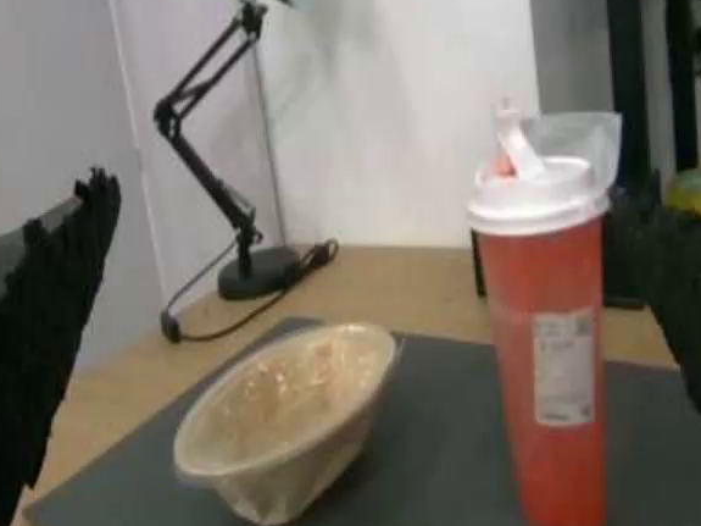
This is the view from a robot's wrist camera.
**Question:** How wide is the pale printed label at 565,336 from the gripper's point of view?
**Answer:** 3.8 cm

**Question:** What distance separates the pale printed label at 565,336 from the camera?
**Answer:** 36.9 cm

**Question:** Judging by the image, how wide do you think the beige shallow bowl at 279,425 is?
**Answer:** 13.0 cm

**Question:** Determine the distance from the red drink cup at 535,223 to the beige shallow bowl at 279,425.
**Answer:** 29.4 cm

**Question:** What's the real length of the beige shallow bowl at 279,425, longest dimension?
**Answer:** 19.4 cm

